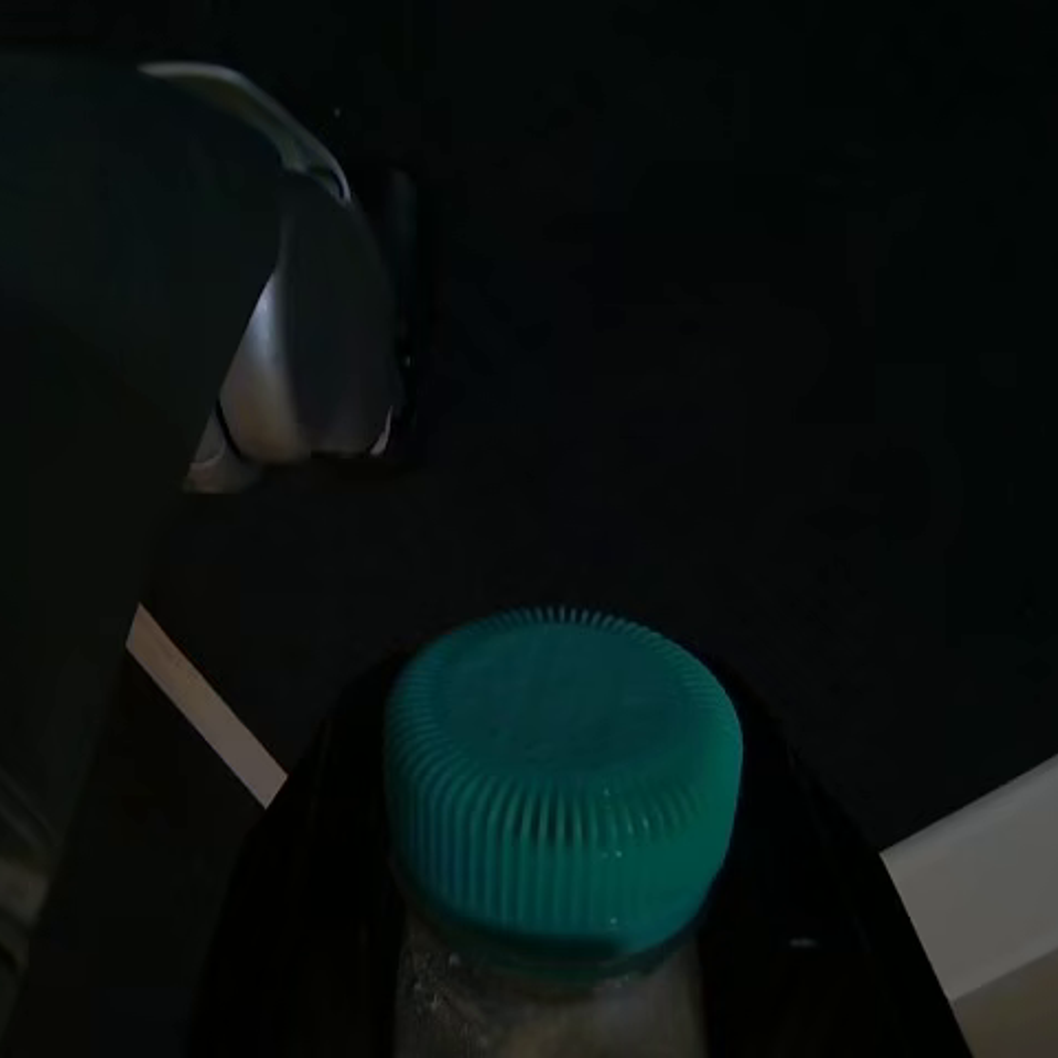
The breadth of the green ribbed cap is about 2.6 cm.
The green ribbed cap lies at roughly 6.5 cm from the camera.
